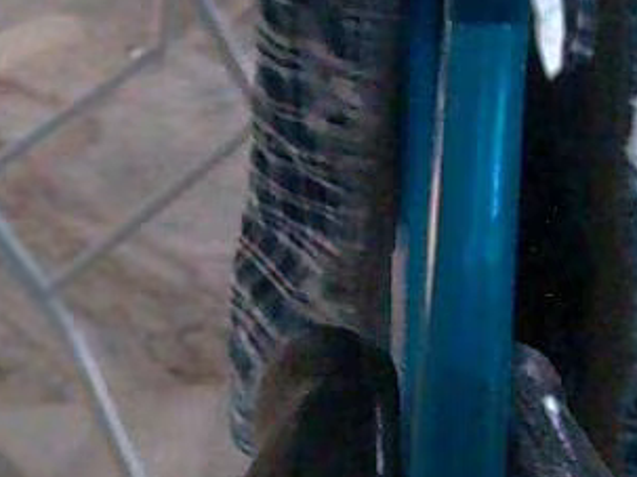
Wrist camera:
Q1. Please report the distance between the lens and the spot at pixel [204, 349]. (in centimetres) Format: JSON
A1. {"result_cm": 97.0}

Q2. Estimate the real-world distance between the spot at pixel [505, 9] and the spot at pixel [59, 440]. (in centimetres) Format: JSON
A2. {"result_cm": 92.4}

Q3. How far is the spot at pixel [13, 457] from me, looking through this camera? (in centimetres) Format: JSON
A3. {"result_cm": 90.3}

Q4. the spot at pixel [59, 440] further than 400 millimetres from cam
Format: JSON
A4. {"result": true}

